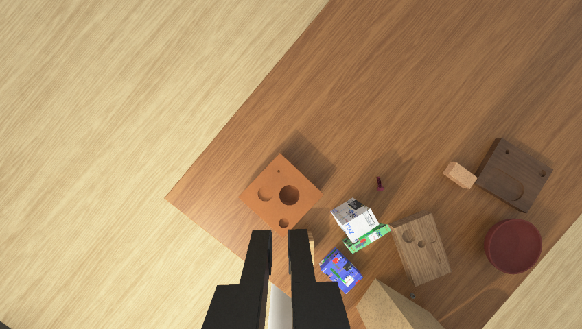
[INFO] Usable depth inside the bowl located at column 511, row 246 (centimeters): 2.5 centimetres
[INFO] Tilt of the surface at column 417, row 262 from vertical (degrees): 90 degrees
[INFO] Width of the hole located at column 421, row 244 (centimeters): 1.7 centimetres
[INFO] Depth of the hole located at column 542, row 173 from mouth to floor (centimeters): 0.5 centimetres
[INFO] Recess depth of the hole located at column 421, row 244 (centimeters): 0.9 centimetres
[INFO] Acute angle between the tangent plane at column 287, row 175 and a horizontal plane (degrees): 0 degrees
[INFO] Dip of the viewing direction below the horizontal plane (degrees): 86 degrees
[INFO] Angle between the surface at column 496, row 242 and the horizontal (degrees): 0 degrees
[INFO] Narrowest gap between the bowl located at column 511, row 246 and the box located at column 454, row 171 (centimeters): 9.7 centimetres
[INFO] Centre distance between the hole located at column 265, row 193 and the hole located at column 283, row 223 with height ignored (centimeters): 7.0 centimetres
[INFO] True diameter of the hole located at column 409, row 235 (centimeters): 3.1 centimetres
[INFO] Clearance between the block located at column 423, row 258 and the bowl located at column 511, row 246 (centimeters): 8.4 centimetres
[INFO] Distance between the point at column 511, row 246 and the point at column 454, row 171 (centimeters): 23.4 centimetres
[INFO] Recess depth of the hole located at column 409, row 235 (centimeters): 0.7 centimetres
